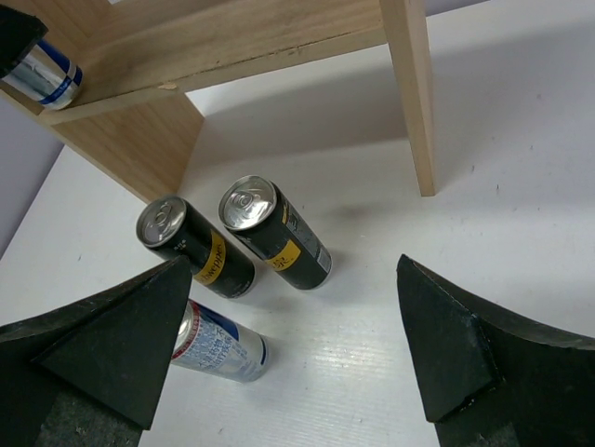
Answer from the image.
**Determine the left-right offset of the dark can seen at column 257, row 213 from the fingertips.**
1.4 in left

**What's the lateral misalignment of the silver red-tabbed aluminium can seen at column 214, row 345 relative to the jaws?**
2.8 in left

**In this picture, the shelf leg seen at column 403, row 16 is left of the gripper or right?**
right

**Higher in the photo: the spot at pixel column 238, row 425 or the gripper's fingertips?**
the gripper's fingertips

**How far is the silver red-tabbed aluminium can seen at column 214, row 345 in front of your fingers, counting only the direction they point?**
around 1.3 in

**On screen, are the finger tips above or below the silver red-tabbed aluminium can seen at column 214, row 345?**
above

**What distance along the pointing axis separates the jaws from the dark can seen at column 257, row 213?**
around 4.4 in

